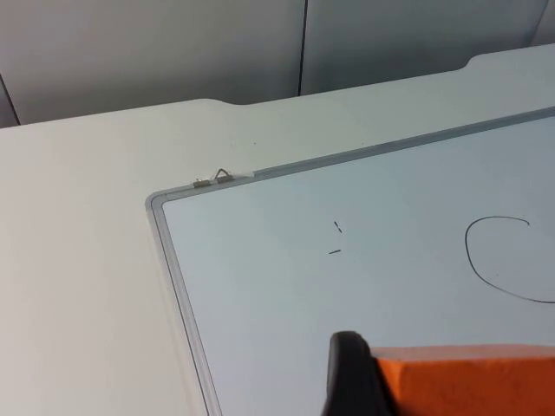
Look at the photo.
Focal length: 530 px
estimated depth of the spot at pixel x=387, y=177 - 61 centimeters
the spot at pixel x=414, y=365 z distance from camera - 10 centimeters
further back: the orange cube at x=468, y=381 or the spot at pixel x=399, y=198 - the spot at pixel x=399, y=198
measured distance the spot at pixel x=387, y=177 to the orange cube at x=468, y=381 - 53 centimeters
closer: the spot at pixel x=290, y=158 or the spot at pixel x=162, y=274 - the spot at pixel x=162, y=274
the spot at pixel x=472, y=252 observed depth - 54 centimeters
the spot at pixel x=499, y=133 camera distance - 68 centimeters
3D dist the spot at pixel x=499, y=133 to the spot at pixel x=399, y=198 - 19 centimeters
